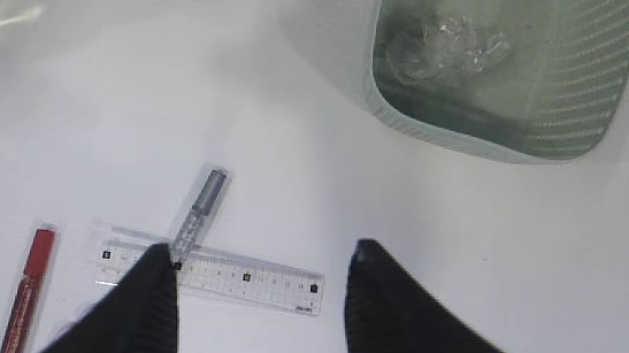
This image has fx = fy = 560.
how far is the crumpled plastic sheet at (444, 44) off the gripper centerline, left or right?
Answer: right: 13.9 centimetres
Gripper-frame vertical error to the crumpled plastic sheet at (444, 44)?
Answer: down: 3.2 centimetres
